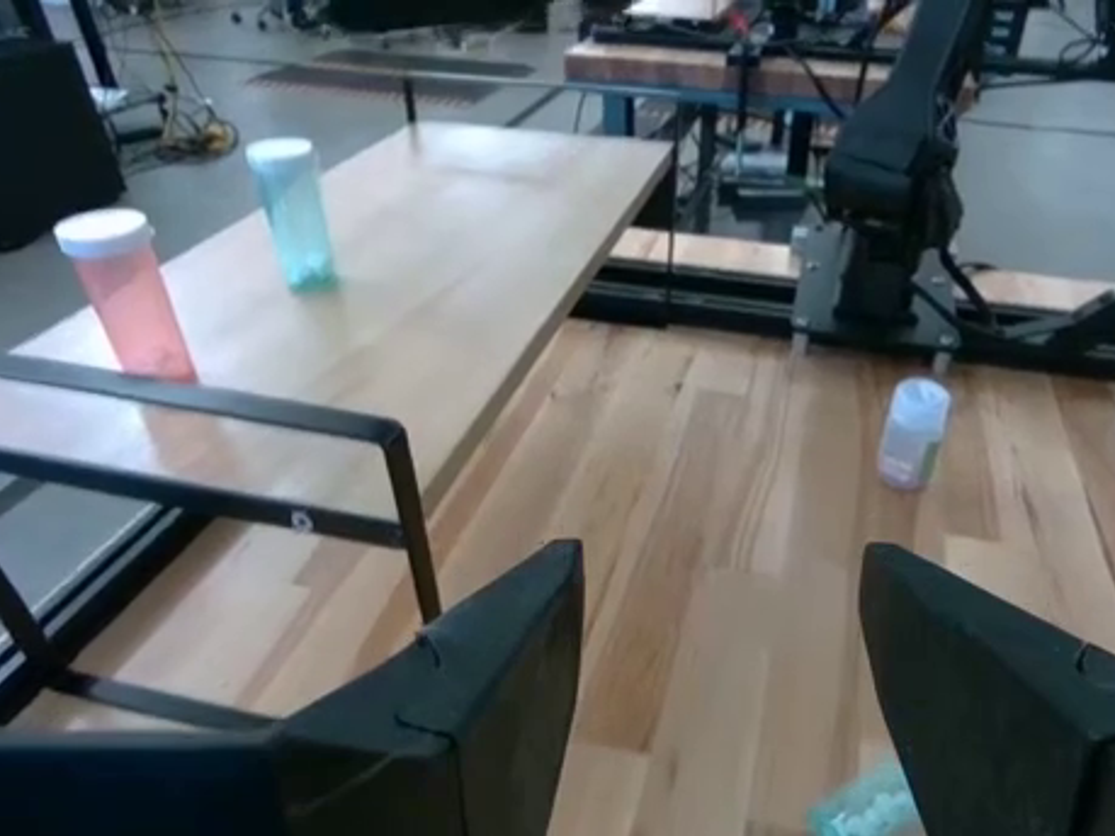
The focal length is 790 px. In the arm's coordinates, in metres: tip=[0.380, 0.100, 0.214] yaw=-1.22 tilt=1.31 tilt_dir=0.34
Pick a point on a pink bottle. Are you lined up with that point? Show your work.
Pink bottle: pixel (108, 234)
Going straight down, the gripper lands: below the image
Offset right in the image ≈ -0.189 m
Offset up in the image ≈ 0.166 m
Image right, in the arm's axes = (cos(yaw), sin(yaw)) = (cos(-1.22), sin(-1.22)) = (0.344, -0.939)
Image up, in the arm's axes = (-sin(yaw), cos(yaw)) = (0.939, 0.344)
Move = offset right * image right + offset up * image up = -0.189 * (0.344, -0.939) + 0.166 * (0.939, 0.344) = (0.091, 0.235) m
Target = tip + move = (0.380, 0.100) + (0.091, 0.235) = (0.471, 0.335) m
Distance to move = sqrt(0.091^2 + 0.235^2) = 0.252 m
Lined up (within 0.02 m)? 0.252 >= 0.02, so no
